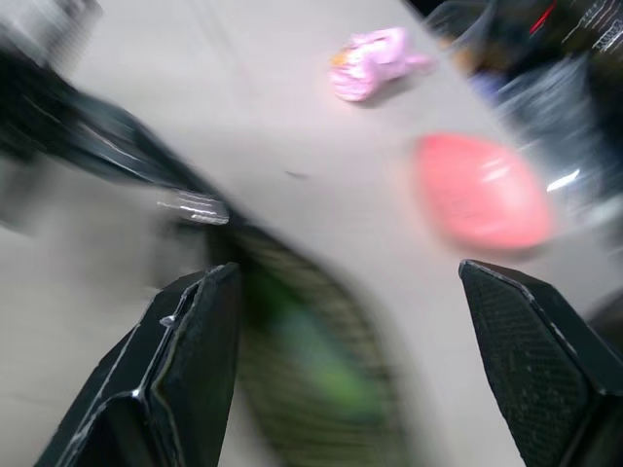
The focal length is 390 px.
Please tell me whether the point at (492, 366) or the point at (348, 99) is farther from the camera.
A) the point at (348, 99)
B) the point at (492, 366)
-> A)
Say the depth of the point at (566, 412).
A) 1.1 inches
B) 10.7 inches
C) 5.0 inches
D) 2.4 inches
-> D)
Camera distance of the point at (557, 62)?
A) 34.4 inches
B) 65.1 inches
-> A)
